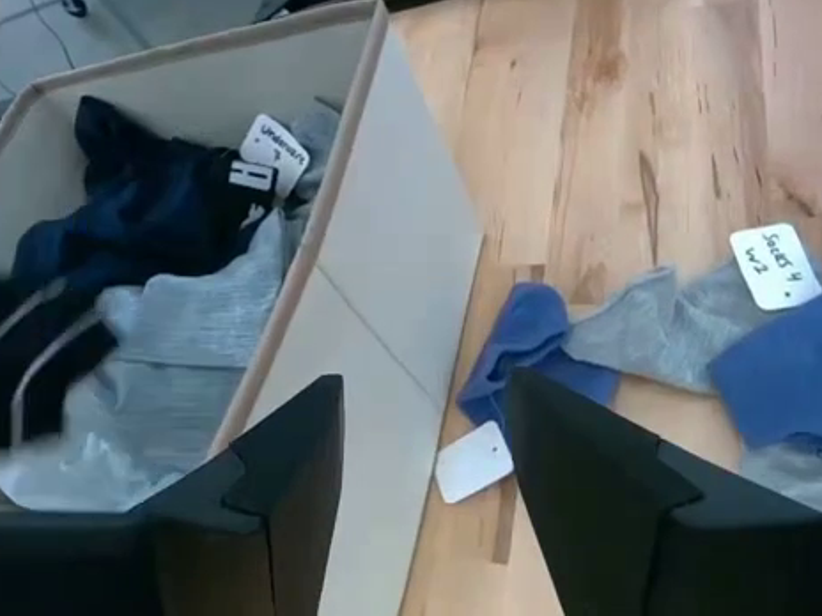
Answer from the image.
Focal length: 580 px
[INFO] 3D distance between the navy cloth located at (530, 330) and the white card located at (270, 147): 19.4 centimetres
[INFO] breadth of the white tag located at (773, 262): 3.7 centimetres
